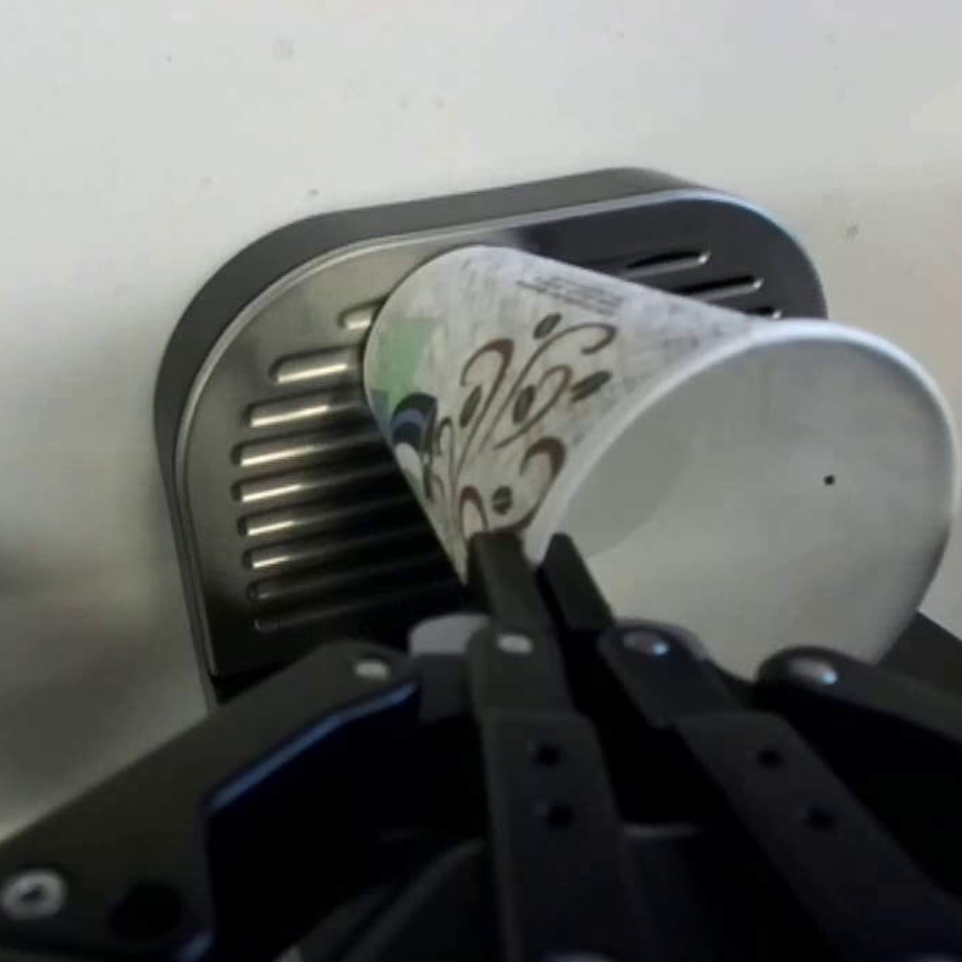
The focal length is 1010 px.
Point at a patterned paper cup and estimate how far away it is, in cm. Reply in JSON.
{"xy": [751, 540], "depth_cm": 22.0}
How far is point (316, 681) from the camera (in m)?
0.118
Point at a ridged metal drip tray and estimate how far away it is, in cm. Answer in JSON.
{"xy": [309, 556], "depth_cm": 28.9}
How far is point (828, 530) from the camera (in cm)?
20.8
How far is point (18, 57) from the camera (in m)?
0.241
